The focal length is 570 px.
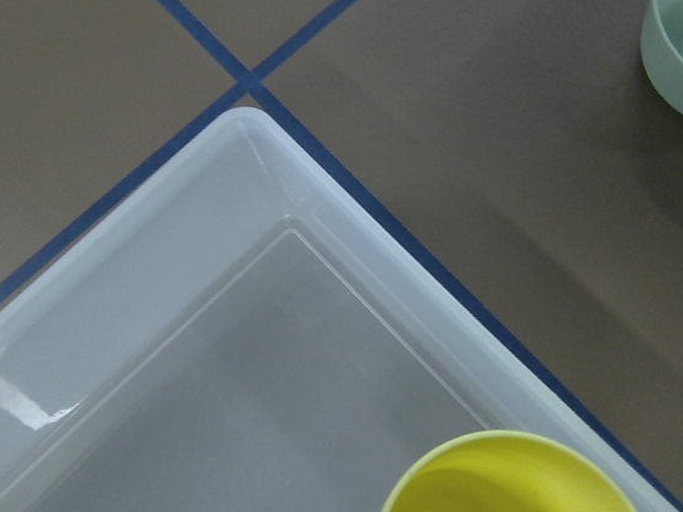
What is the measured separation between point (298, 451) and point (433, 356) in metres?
0.082

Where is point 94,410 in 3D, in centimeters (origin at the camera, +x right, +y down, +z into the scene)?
(-12.9, 8.1, 29.4)

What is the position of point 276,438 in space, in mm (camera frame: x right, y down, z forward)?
(-33, 91, 281)

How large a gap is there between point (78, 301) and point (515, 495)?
0.620 ft

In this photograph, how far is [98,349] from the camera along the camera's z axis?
0.275 meters

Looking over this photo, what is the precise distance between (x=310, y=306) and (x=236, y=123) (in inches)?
4.39

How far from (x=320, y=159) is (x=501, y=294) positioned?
0.123 metres

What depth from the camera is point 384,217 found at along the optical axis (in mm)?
306

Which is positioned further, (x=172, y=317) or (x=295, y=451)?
(x=172, y=317)

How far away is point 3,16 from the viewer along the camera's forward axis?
14.42 inches

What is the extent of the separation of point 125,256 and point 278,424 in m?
0.114

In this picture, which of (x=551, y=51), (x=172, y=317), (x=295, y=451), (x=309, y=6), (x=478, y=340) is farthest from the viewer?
(x=309, y=6)

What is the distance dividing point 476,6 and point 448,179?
0.357 ft

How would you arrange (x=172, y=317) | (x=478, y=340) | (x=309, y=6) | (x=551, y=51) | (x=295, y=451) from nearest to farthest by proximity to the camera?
(x=478, y=340) → (x=295, y=451) → (x=172, y=317) → (x=551, y=51) → (x=309, y=6)

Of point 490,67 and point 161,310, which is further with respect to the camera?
point 490,67

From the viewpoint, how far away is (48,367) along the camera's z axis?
0.824 ft

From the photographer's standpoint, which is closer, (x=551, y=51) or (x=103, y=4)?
(x=551, y=51)

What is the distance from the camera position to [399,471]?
0.891 feet

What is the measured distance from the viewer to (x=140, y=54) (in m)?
0.348

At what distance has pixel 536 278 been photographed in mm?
289

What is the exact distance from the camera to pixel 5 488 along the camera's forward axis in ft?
0.944

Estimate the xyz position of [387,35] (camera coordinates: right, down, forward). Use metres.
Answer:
(0.027, -0.129, 0.334)

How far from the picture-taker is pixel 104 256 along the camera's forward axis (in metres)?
0.221
